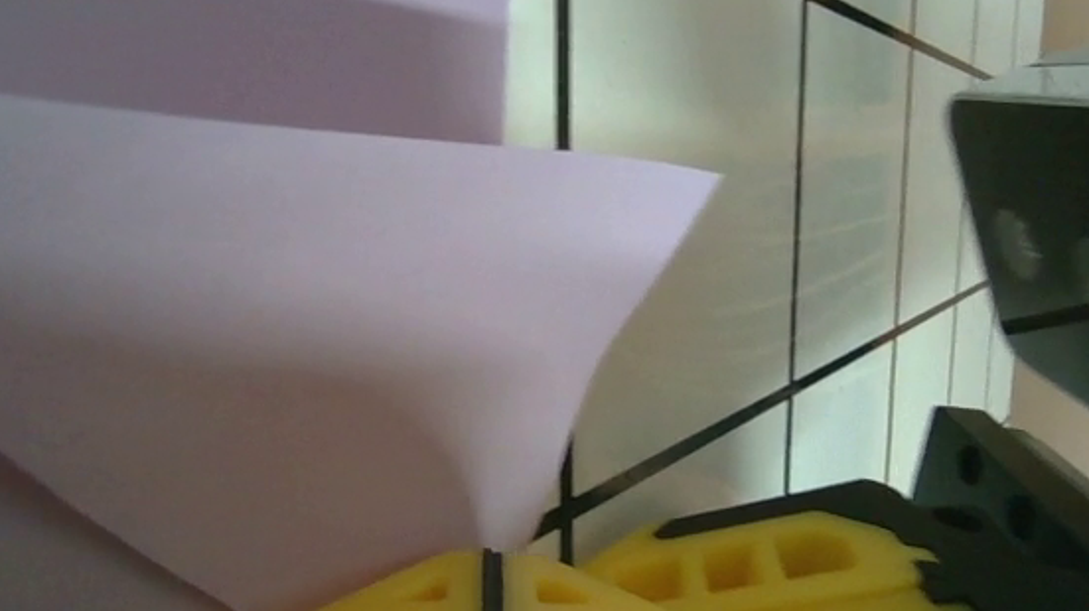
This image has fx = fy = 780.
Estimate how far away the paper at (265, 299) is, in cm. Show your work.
Physical size ≈ 5.1 cm
Edge pixels: (231, 608), (284, 130)
Size in the image = sqrt((284 - 231)^2 + (608 - 130)^2) = 481 px
Distance = focal length * physical size / size in the image = 780 * 5.1 / 481 = 8.3 cm
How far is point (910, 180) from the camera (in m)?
0.274
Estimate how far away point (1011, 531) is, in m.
0.117
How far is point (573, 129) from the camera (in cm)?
12.3
